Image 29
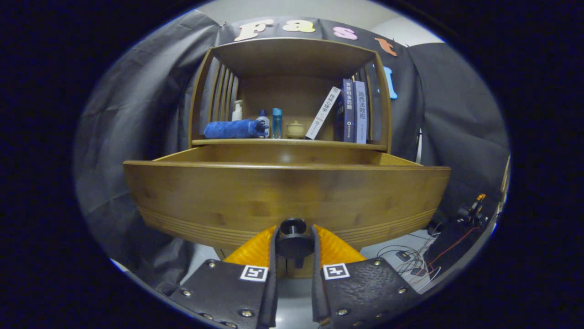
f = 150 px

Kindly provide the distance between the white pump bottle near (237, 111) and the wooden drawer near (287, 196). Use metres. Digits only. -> 0.581
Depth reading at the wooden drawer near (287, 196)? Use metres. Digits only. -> 0.158
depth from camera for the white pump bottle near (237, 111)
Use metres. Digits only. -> 0.569
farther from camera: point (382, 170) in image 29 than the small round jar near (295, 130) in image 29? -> no
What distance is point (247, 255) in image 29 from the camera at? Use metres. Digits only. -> 0.090
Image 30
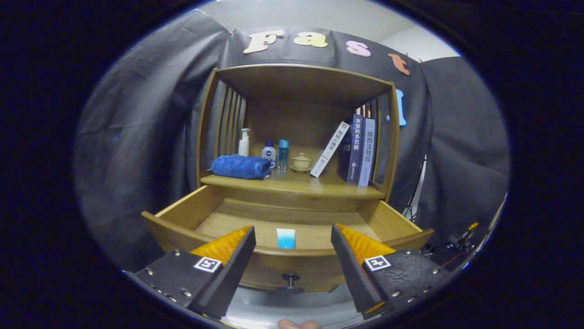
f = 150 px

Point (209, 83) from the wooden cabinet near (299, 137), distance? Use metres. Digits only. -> 0.494
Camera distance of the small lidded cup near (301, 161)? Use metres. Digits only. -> 0.633
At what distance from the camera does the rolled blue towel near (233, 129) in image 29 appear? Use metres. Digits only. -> 0.390
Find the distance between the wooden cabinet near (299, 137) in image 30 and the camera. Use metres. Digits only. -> 0.709
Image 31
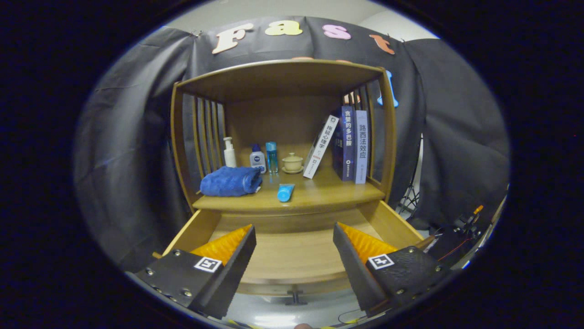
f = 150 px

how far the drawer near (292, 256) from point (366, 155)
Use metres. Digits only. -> 0.371
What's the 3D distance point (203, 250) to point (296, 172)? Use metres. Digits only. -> 0.486
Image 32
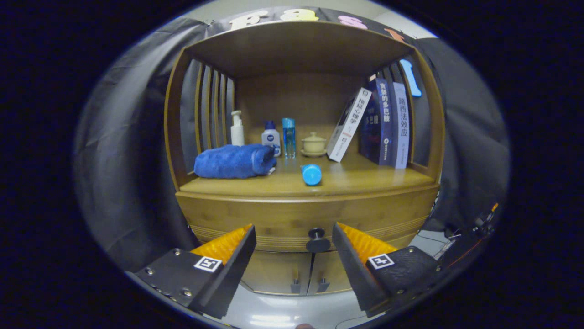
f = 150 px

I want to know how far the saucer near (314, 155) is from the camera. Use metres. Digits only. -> 0.442
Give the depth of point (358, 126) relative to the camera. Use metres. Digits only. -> 0.473
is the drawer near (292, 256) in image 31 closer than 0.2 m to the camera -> no
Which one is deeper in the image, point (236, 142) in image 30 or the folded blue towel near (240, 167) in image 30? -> point (236, 142) in image 30
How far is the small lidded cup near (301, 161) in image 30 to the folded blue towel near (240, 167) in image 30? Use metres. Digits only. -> 0.284
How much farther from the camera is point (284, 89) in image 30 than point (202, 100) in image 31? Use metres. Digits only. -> 0.120
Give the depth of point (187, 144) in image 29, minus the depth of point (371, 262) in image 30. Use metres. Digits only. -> 0.631
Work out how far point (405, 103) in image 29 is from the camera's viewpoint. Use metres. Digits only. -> 0.718
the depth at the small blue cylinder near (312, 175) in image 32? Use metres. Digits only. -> 0.239
